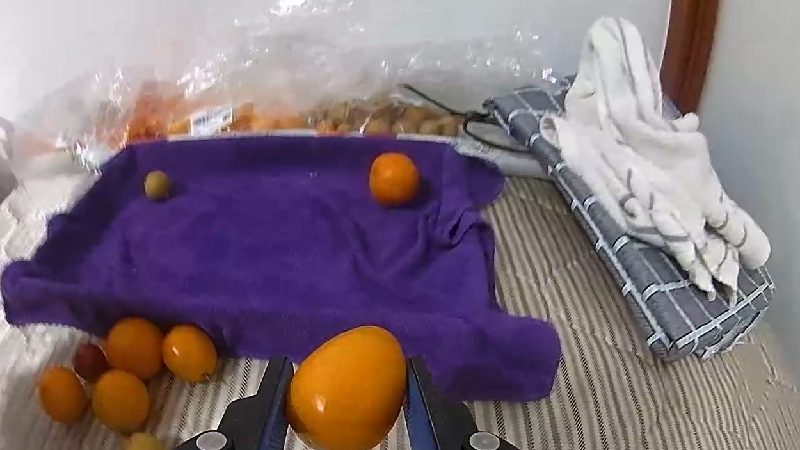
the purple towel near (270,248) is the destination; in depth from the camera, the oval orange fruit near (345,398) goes farther
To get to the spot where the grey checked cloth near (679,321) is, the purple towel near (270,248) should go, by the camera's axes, 279mm to the right, 50mm down and 94mm back.
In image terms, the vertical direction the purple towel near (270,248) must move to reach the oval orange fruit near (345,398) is down.
